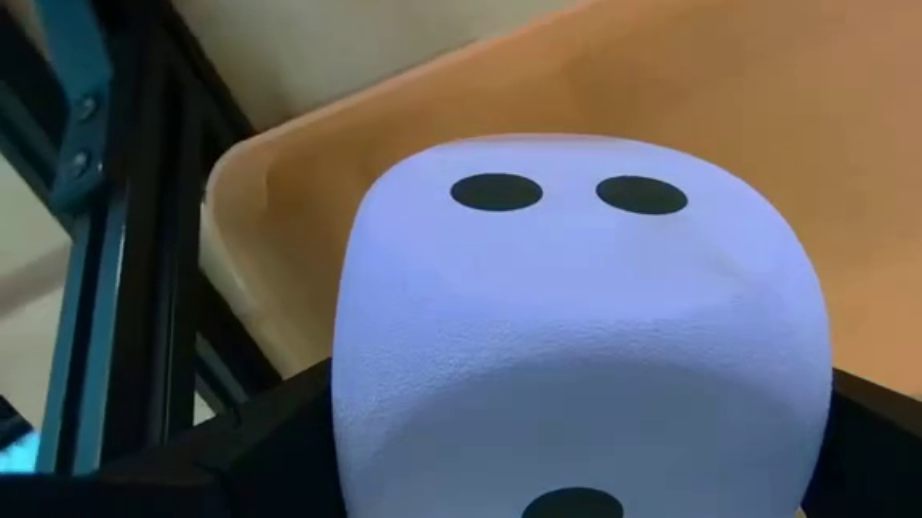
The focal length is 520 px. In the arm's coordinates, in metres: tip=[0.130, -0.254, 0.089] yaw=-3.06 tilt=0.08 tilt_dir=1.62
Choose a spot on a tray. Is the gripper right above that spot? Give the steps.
Tray: at (897, 176)
Where the gripper would land: (564, 368)
Offset right in the image ≈ 0.116 m
Offset up in the image ≈ 0.021 m
Image right, in the arm's axes = (cos(yaw), sin(yaw)) = (cos(-3.06), sin(-3.06)) = (-0.997, -0.082)
Image up, in the arm's axes = (-sin(yaw), cos(yaw)) = (0.082, -0.997)
Move = offset right · image right + offset up · image up = 0.116 · (-0.997, -0.082) + 0.021 · (0.082, -0.997) = (-0.114, -0.030) m
Goal = tip + move = (0.130, -0.254) + (-0.114, -0.030) = (0.016, -0.284) m
Length of the move = √((-0.114)² + (-0.030)²) = 0.118 m
Lined up (within 0.02 m)? 0.118 ≥ 0.02, so no
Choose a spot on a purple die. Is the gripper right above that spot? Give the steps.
Purple die: at (585, 354)
Where the gripper would land: (564, 368)
Offset right in the image ≈ 0.000 m
Offset up in the image ≈ 0.024 m
Image right, in the arm's axes = (cos(yaw), sin(yaw)) = (cos(-3.06), sin(-3.06)) = (-0.997, -0.082)
Image up, in the arm's axes = (-sin(yaw), cos(yaw)) = (0.082, -0.997)
Move = offset right · image right + offset up · image up = 0.000 · (-0.997, -0.082) + 0.024 · (0.082, -0.997) = (0.002, -0.024) m
Goal = tip + move = (0.130, -0.254) + (0.002, -0.024) = (0.132, -0.278) m
Length of the move = √(0.002² + (-0.024)²) = 0.024 m
Lined up (within 0.02 m)? 0.024 ≥ 0.02, so no
